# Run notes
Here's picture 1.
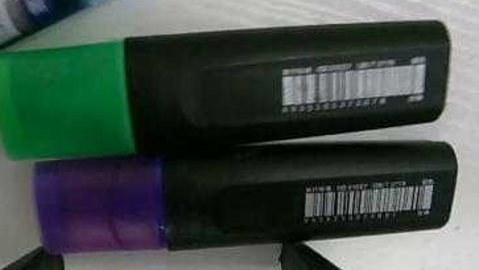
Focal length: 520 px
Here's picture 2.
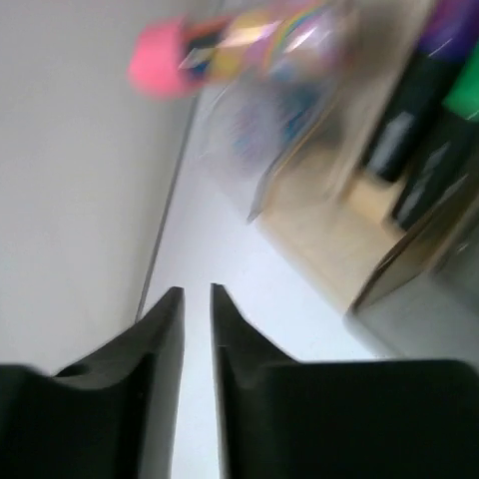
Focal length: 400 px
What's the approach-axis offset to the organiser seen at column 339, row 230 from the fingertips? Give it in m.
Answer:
0.10 metres
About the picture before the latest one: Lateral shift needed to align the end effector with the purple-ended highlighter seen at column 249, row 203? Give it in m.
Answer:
Right 0.02 metres
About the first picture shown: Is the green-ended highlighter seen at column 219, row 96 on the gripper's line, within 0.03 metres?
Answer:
No
